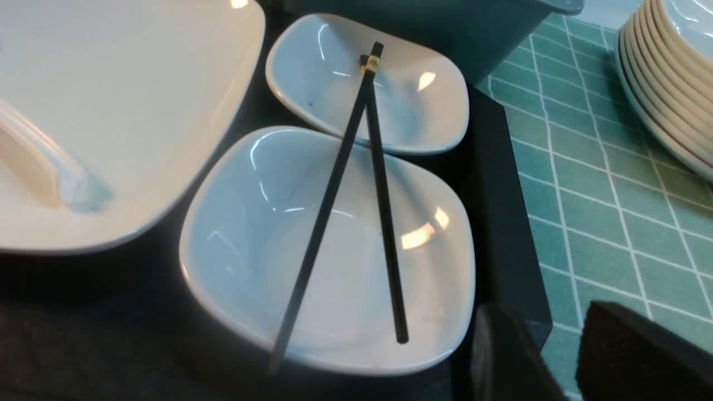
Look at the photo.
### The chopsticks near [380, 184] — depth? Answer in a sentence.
Relative to the camera, the chopsticks near [380, 184] sits at a depth of 26.0 cm.

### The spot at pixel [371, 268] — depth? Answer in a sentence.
Relative to the camera, the spot at pixel [371, 268] sits at a depth of 24.6 cm.

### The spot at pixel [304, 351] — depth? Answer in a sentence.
Relative to the camera, the spot at pixel [304, 351] sits at a depth of 17.8 cm.

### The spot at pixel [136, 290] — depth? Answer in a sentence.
Relative to the camera, the spot at pixel [136, 290] sits at a depth of 20.2 cm.

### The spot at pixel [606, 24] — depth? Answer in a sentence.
Relative to the camera, the spot at pixel [606, 24] sits at a depth of 60.6 cm.

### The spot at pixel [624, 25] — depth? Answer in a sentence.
Relative to the camera, the spot at pixel [624, 25] sits at a depth of 49.2 cm.

